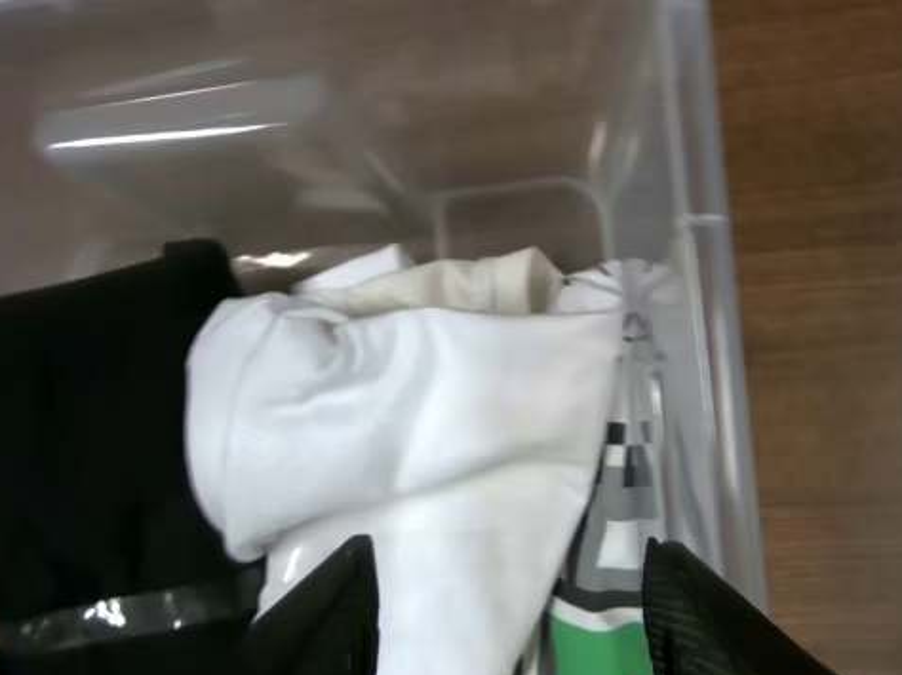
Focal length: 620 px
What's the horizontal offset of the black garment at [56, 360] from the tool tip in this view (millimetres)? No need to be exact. 146 to the left
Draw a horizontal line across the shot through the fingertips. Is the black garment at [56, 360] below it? no
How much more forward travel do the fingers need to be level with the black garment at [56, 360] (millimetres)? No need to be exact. 97
